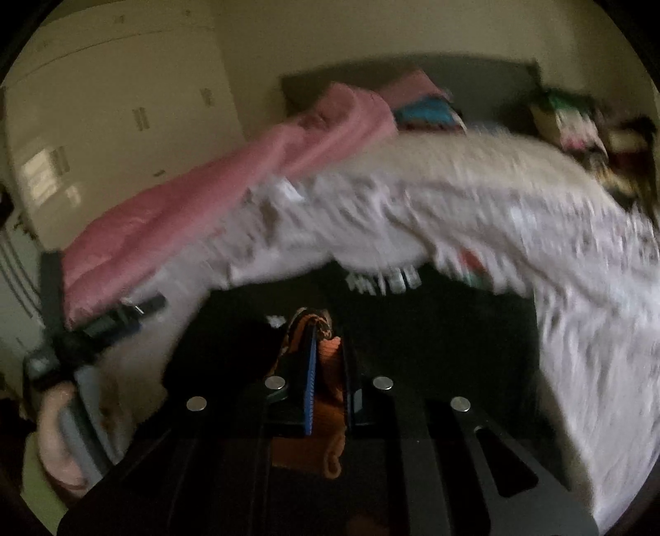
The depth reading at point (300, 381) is 8 centimeters.
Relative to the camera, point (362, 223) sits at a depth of 46 centimeters.
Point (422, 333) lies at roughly 25 centimeters from the camera.
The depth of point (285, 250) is 42 centimeters.
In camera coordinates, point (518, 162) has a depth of 72 centimeters.
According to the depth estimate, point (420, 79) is 124 centimeters from the camera.
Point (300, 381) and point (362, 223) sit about 41 centimeters from each other.
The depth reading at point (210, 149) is 213 centimeters.
